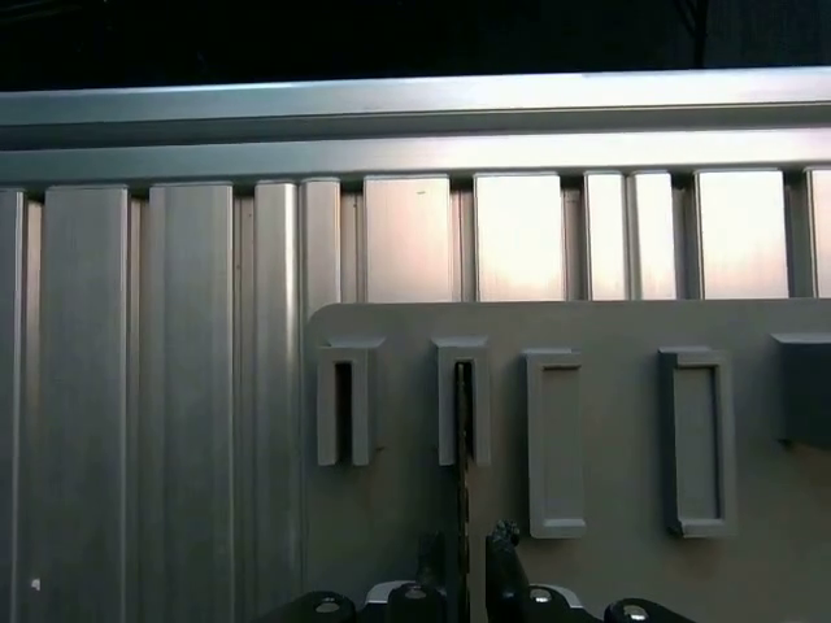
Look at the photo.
[request] how long is the slotted grey bracket block at column 552, row 369 actually, not in the image
Give it in millimeters.
[reply] 60
[request] Judging by the image, how wide do you think the slotted grey bracket block at column 552, row 369 is (millimeters)?
[reply] 18
[request] What is the distance between the camera and the slotted grey bracket block at column 552, row 369 (millimeters)?
[reply] 169
